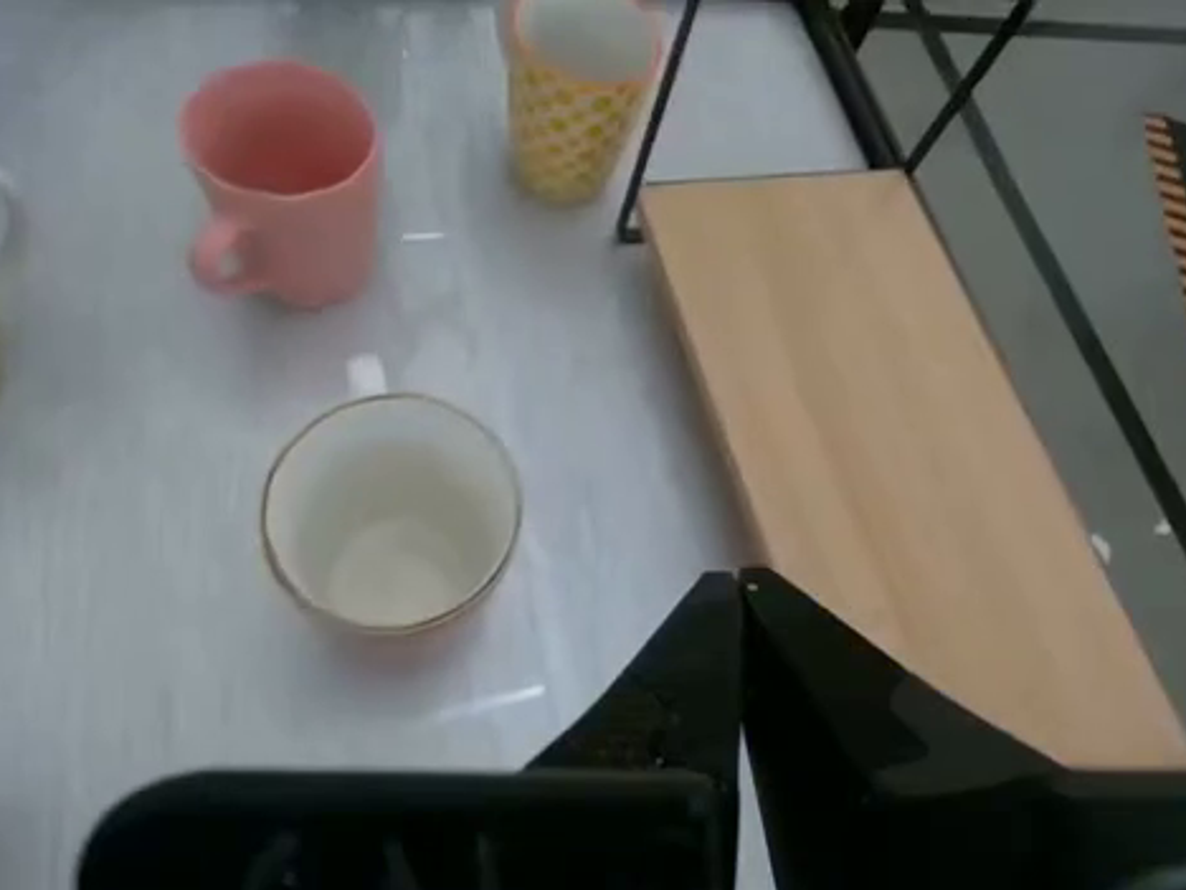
Q1. Down or up: in the picture, where is the whitish coffee mug @ (345, 480) compared with the orange mug @ (277, 125)?
A. up B. down
A1. B

Q2. Fingers open to 6.7 centimeters. Is the whitish coffee mug @ (345, 480) too wide for them?
A. No B. Yes
A2. B

Q3. For the yellow patterned mug @ (586, 41) to reach the location of the whitish coffee mug @ (345, 480), what distances along the camera's left/right, up/down and forward/back are needed?
A. right 8.3 centimeters, down 23.6 centimeters and back 12.7 centimeters B. right 8.3 centimeters, up 23.6 centimeters and back 12.7 centimeters C. left 8.3 centimeters, up 23.6 centimeters and back 12.7 centimeters D. left 8.3 centimeters, down 23.6 centimeters and back 12.7 centimeters
A3. D

